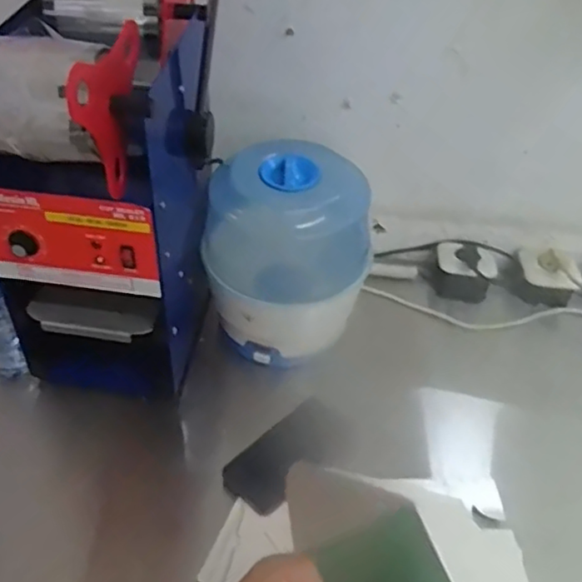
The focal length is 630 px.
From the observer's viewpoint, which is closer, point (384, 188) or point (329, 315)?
point (329, 315)

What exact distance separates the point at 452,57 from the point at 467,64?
0.02 meters

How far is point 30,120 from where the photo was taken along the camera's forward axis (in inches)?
18.96

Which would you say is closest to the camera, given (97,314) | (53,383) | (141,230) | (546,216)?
(141,230)

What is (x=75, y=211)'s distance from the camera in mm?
609

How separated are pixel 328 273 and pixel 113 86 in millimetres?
397

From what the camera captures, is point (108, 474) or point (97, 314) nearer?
point (97, 314)

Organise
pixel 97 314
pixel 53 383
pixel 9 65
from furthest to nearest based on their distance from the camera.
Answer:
pixel 53 383 → pixel 97 314 → pixel 9 65

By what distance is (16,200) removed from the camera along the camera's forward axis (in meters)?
0.61

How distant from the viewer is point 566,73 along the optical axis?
2.715 ft

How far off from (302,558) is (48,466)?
2.065 ft

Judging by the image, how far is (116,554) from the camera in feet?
2.91

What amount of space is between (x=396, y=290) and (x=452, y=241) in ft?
0.38

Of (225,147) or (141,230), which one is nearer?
(141,230)

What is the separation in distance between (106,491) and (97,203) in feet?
1.56

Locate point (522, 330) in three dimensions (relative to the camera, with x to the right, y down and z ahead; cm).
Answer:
(34.2, 5.5, 98.4)

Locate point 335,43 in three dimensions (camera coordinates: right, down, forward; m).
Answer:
(0.060, -0.330, 0.819)

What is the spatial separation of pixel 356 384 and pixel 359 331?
8.7 centimetres

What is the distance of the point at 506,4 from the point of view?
2.486ft

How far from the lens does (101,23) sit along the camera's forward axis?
2.354ft

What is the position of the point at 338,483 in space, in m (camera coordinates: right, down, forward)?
(0.024, 0.098, 0.338)

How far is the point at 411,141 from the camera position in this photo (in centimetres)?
91.1

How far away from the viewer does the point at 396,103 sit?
872mm
